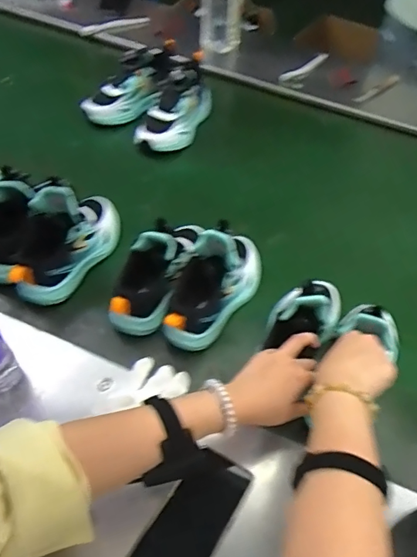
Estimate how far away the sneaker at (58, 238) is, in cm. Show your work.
Edges: (69, 187), (36, 305)
Physical size across the view ≈ 17.8 cm
Size in pixels = √((69 − 36)² + (305 − 187)²) = 123 px
Focal length ≈ 460 px
Depth = focal length × physical size / size in pixels = 460 × 17.8 / 123 = 66.6 cm
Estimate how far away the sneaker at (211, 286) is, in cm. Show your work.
Edges: (241, 235), (182, 350)
Physical size across the view ≈ 18.2 cm
Size in pixels = √((241 − 182)² + (350 − 235)²) = 129 px
Depth = focal length × physical size / size in pixels = 460 × 18.2 / 129 = 64.9 cm
